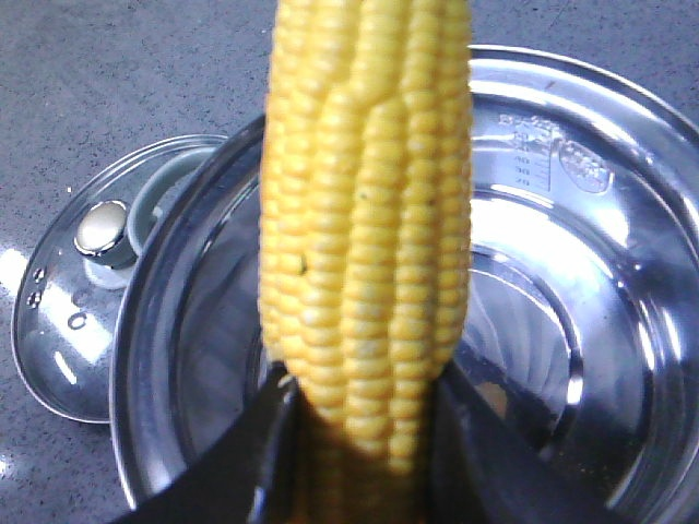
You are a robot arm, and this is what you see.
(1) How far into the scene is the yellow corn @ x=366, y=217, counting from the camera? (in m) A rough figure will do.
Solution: 0.09 meters
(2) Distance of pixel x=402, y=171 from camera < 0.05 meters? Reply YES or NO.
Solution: NO
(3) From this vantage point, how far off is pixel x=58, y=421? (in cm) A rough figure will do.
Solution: 36 centimeters
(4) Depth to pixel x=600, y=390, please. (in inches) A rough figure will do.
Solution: 9 inches
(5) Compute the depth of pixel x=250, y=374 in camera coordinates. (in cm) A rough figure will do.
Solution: 25 centimeters
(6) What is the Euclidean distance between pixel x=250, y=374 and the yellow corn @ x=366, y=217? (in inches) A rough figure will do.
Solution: 7 inches
